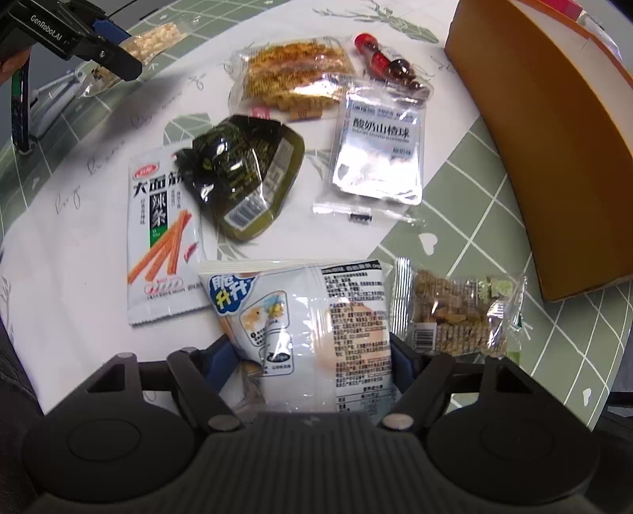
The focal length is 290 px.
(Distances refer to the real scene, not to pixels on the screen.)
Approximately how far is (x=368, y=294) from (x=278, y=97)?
16.9 centimetres

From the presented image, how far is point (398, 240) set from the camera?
182mm

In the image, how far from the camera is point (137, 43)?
0.477 feet

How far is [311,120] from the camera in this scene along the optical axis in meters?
0.211

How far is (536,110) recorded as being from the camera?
0.143 meters

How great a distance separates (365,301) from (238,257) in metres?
0.095

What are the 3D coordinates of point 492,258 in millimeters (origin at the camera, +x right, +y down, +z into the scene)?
(125, -6, 178)

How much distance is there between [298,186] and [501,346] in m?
0.159

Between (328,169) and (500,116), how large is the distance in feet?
0.518

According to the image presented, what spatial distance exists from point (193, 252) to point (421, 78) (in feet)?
0.721

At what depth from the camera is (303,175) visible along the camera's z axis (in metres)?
0.196

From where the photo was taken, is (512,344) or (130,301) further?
(130,301)

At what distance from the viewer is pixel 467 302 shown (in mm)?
144

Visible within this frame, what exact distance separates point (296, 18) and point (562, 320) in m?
0.409

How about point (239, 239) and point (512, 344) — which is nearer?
point (512, 344)

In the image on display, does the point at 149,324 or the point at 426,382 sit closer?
the point at 426,382

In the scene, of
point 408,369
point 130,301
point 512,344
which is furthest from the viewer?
point 130,301

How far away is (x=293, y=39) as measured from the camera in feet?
0.811

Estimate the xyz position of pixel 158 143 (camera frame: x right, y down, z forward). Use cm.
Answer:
(-12.8, -10.3, 20.9)

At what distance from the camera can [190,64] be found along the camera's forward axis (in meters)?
0.241

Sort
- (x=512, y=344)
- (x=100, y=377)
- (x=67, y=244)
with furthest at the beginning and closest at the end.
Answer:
(x=67, y=244) > (x=512, y=344) > (x=100, y=377)

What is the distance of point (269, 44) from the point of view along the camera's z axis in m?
0.245

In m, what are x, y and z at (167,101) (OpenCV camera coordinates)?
(-0.136, -0.156, 0.224)
